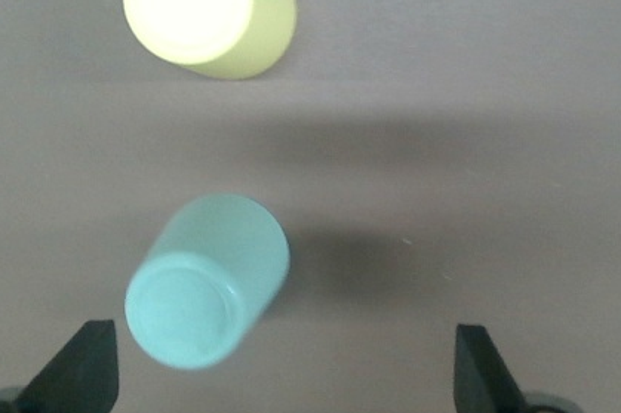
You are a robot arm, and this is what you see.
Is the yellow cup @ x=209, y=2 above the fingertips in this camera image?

Yes.

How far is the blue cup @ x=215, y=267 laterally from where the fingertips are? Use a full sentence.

The lateral offset of the blue cup @ x=215, y=267 from the gripper fingertips is 4.0 centimeters left.

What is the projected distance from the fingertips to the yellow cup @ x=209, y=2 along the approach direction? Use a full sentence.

The forward distance from the fingertips along the tool axis to the yellow cup @ x=209, y=2 is 9.1 centimeters.

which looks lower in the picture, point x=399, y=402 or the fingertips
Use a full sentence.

In the picture, point x=399, y=402 appears lower than the fingertips.

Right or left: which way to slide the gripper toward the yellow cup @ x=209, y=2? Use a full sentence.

Relative to my fingers, the yellow cup @ x=209, y=2 is on my left.

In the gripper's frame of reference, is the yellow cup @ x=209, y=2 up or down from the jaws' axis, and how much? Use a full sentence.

The TCP, moving up or down in gripper coordinates to center on the yellow cup @ x=209, y=2, needs to go 10.4 centimeters up.

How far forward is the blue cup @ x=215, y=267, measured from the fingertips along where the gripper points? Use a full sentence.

The remaining forward travel before the fingers are even with the blue cup @ x=215, y=267 is 9.4 centimeters.

